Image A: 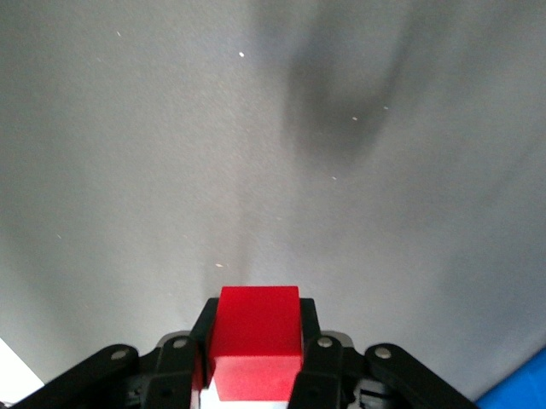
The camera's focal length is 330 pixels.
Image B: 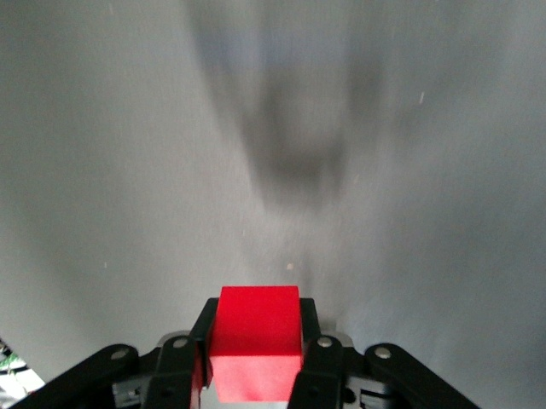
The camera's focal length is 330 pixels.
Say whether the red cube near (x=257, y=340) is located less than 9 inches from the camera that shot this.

yes

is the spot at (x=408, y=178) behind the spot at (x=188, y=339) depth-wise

yes

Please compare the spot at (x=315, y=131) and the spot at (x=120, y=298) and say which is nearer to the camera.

the spot at (x=315, y=131)

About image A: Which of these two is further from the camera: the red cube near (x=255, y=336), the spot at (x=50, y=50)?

the spot at (x=50, y=50)

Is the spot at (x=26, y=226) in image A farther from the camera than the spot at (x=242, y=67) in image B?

yes

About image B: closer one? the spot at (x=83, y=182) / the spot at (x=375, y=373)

the spot at (x=375, y=373)

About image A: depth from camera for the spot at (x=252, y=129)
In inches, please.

around 7.6 inches

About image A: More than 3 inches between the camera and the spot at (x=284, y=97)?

yes

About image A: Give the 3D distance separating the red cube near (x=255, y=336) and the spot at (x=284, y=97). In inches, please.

around 4.8 inches

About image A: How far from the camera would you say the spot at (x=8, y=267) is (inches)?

around 12.5 inches

